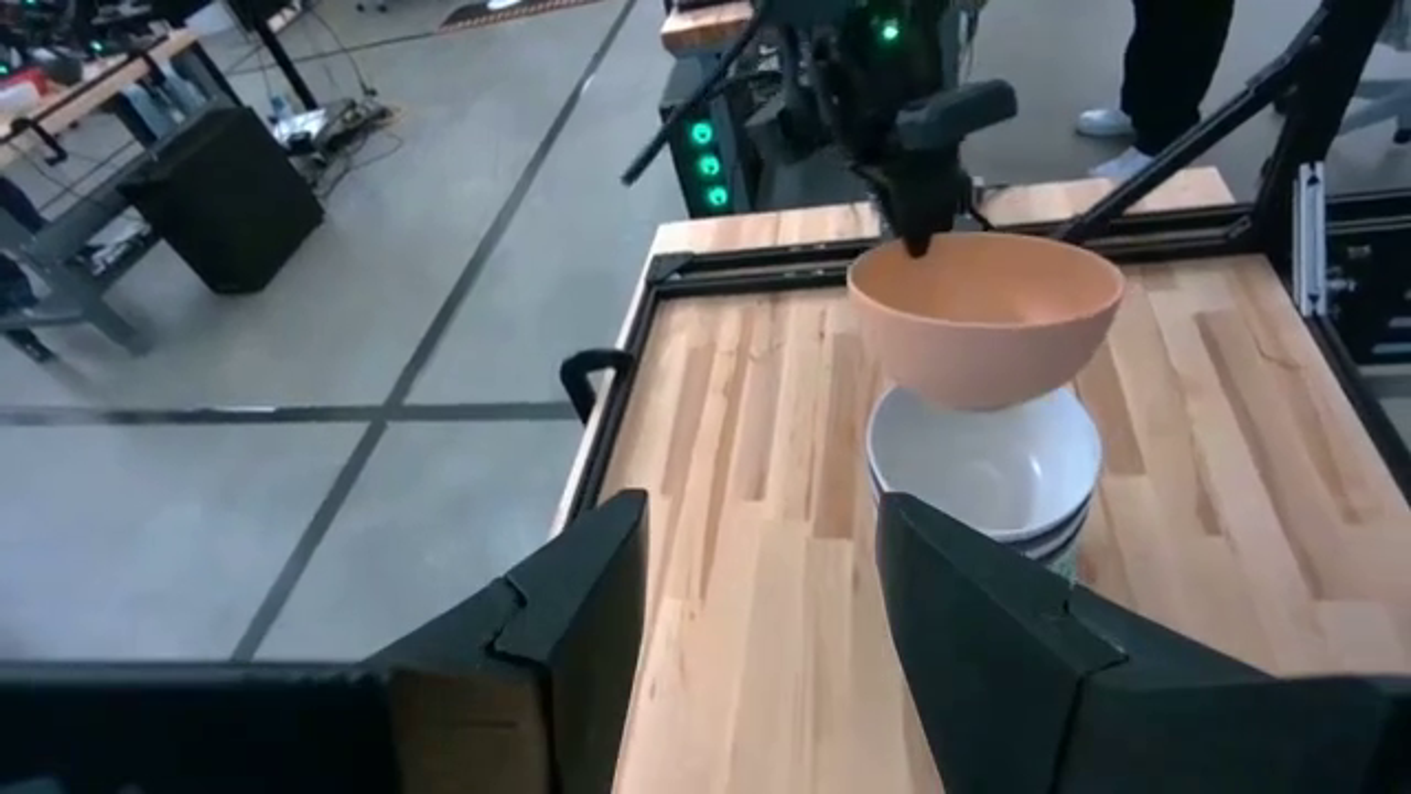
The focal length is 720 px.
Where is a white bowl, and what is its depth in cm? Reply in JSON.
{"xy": [1002, 466], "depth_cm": 54.4}
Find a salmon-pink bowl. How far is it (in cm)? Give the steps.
Pixel: (942, 334)
Endpoints: (858, 320), (1112, 320)
Span in the image = 1112 - 858 = 254 px
Real span ≈ 12.8 cm
Distance = focal length · real span / span in the image = 720 · 12.8 / 254 = 36.3 cm
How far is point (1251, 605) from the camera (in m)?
0.558
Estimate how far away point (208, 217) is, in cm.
300.0
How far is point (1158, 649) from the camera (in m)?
0.062
